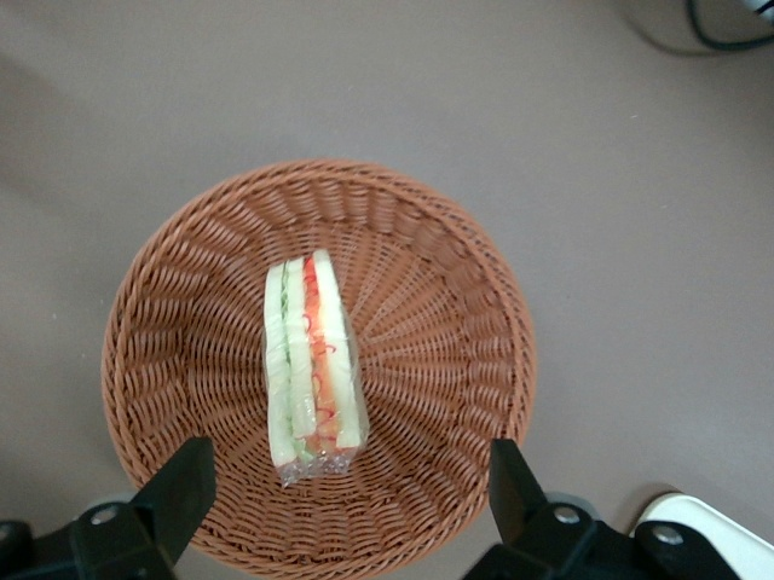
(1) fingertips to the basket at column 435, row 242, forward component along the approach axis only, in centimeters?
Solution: About 19.0 centimeters.
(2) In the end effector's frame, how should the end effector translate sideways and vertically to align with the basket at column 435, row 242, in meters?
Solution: Right by 0.046 meters, up by 0.061 meters.
